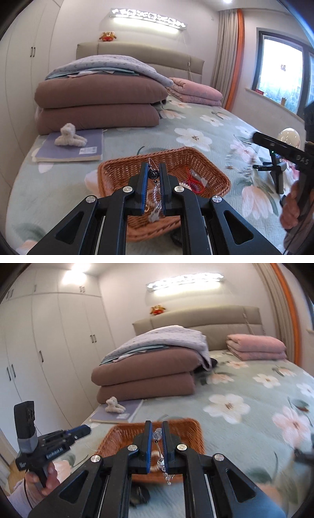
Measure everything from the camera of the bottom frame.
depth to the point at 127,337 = 181 centimeters
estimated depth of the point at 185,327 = 135 centimeters
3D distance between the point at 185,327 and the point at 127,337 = 97 centimeters
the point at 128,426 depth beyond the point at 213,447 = 10 centimeters
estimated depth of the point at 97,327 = 153 centimeters
